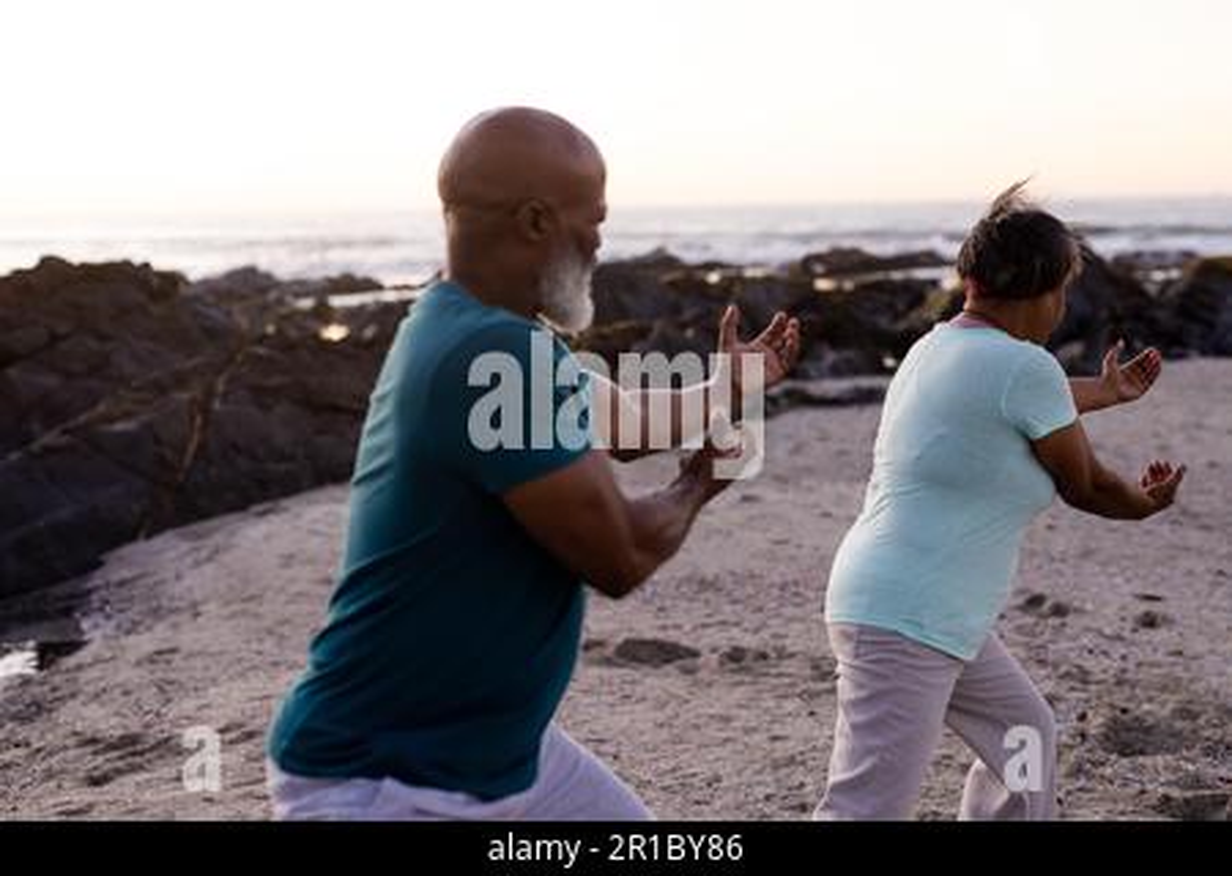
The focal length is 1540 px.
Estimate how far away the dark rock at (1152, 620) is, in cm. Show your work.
Endpoints: (1134, 617), (1171, 621)
Physical span ~ 19.4 cm
Span in pixels = sqrt((1171 - 1134)**2 + (621 - 617)**2) = 37 px
Depth = focal length * physical span / span in pixels = 1540 * 19.4 / 37 = 807.5 cm
